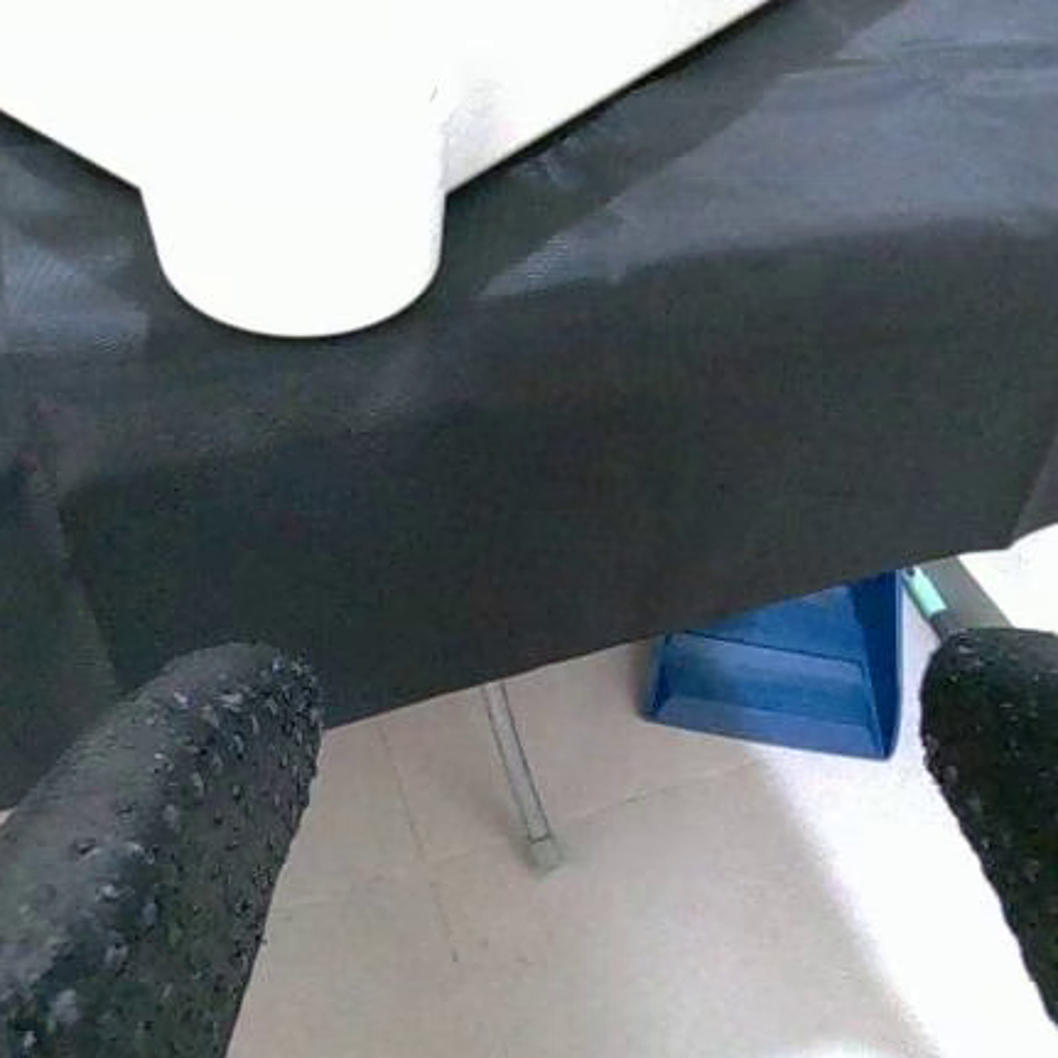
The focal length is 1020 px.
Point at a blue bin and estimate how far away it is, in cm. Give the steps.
Position in the image: (801, 673)
Edges: (655, 661), (900, 666)
Size in pixels = √((900 − 655)² + (666 − 661)²) = 245 px
Actual size ≈ 22.1 cm
Distance = focal length × actual size / size in pixels = 1020 × 22.1 / 245 = 92.0 cm
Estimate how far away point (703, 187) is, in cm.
26.5
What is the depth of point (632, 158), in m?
0.267
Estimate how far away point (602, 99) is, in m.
0.282
